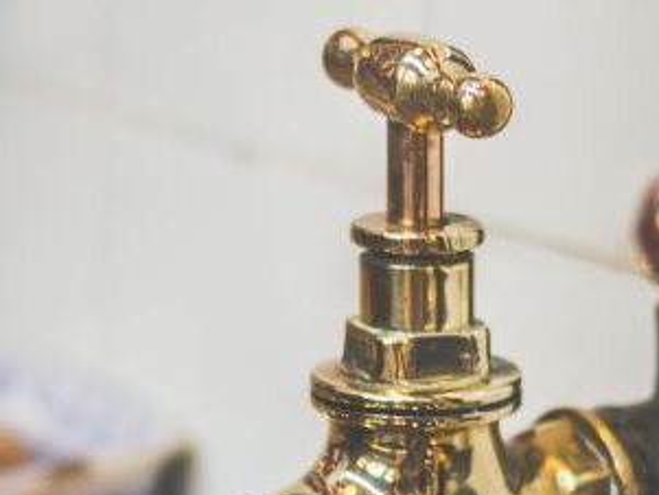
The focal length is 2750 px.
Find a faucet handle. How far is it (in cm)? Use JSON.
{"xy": [419, 82], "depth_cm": 51.7}
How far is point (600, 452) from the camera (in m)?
0.569
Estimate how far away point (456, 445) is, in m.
0.551
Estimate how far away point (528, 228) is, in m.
0.681
